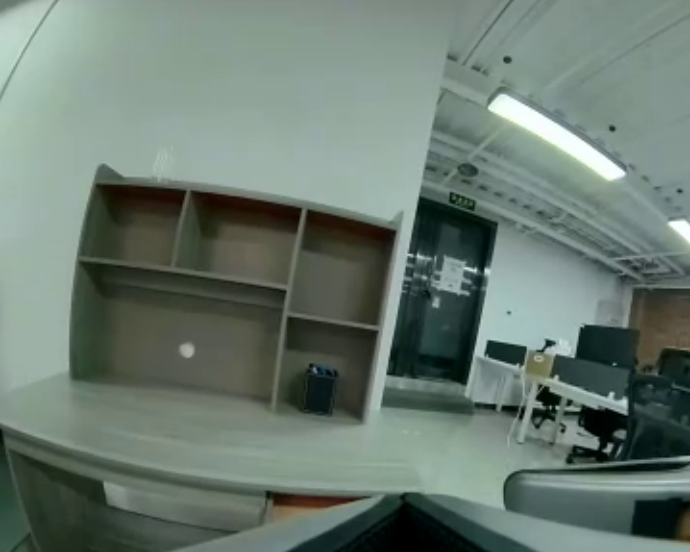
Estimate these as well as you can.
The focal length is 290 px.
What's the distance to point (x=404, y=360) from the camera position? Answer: 372.2 cm
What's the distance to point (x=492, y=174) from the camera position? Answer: 288.0 cm
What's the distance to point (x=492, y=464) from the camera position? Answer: 182.8 cm
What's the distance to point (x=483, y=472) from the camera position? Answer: 169.2 cm
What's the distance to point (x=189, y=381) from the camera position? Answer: 83.7 cm
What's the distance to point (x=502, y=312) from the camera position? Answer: 372.4 cm
